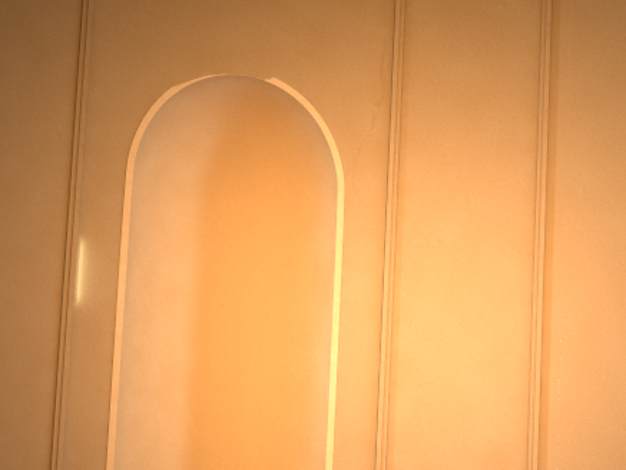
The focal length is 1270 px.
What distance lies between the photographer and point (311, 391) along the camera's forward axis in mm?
5741

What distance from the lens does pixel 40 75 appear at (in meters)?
5.47

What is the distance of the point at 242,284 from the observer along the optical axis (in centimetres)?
603

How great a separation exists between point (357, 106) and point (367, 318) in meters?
0.96

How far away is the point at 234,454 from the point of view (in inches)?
232

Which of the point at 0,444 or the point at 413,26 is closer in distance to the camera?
the point at 0,444

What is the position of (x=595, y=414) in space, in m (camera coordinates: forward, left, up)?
(5.38, -1.22, -0.77)

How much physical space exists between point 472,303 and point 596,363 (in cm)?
61

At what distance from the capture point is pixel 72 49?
555 centimetres

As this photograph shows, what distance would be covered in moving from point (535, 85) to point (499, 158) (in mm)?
368

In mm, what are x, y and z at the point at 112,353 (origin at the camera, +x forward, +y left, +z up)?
(5392, 841, -500)

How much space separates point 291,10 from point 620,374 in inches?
86.1

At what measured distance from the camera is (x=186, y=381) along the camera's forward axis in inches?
232

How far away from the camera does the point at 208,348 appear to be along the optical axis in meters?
5.96

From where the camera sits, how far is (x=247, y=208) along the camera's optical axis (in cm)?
610

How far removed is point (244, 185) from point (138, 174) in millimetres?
578

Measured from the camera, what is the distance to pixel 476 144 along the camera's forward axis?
5728mm

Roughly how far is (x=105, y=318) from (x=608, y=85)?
2.42 meters

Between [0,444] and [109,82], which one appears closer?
[0,444]

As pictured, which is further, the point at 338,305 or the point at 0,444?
the point at 338,305

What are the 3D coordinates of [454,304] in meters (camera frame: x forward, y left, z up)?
(5.60, -0.63, -0.31)
